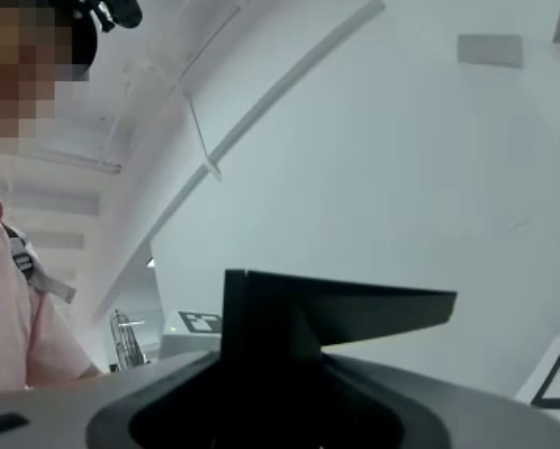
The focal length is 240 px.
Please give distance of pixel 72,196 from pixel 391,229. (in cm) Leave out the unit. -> 403
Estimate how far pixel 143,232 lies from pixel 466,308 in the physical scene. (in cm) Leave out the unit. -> 218
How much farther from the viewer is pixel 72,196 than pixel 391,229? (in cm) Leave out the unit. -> 202
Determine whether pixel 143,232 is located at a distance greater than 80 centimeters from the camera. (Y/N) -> Y
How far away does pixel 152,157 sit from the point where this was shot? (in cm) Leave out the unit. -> 194
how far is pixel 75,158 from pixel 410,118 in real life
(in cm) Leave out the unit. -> 308
